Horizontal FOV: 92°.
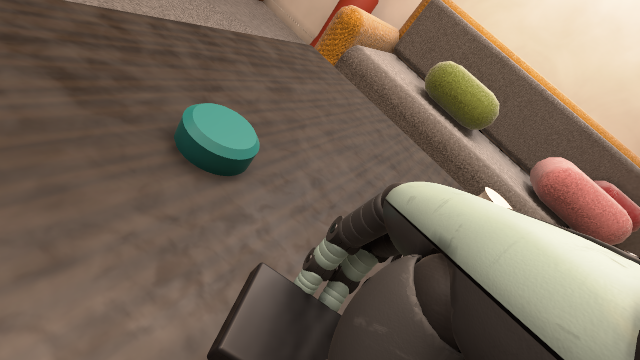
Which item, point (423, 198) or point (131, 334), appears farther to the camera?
point (131, 334)

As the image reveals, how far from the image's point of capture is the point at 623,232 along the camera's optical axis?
1.433 meters

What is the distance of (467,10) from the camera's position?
7.419ft

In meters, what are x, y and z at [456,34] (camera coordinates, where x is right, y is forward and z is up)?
(0.897, 2.021, 0.956)

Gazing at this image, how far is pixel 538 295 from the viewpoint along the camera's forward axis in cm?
5.0

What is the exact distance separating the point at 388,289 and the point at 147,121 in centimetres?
34.6

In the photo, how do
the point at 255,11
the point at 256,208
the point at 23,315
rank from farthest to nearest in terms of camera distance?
the point at 255,11 > the point at 256,208 > the point at 23,315

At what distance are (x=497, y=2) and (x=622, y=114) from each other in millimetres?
1118

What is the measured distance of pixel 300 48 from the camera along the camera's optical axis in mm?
861

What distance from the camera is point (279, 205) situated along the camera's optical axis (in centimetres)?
37.1

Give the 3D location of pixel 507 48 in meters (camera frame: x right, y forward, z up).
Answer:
(1.226, 2.013, 0.860)

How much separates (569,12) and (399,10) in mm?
1124

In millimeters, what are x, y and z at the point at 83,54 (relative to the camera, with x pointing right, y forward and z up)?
(-269, 349, 142)

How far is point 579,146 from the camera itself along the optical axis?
1893 mm

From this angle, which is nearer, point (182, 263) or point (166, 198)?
point (182, 263)

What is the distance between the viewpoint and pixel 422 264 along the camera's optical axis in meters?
0.076

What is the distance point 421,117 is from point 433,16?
0.918 meters

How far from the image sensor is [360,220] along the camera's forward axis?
141 millimetres

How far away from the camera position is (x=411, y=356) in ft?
0.224

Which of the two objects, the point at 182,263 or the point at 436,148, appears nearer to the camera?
the point at 182,263

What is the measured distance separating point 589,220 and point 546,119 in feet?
2.460

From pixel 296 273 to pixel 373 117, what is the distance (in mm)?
597

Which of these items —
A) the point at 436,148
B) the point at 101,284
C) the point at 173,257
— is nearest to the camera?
the point at 101,284
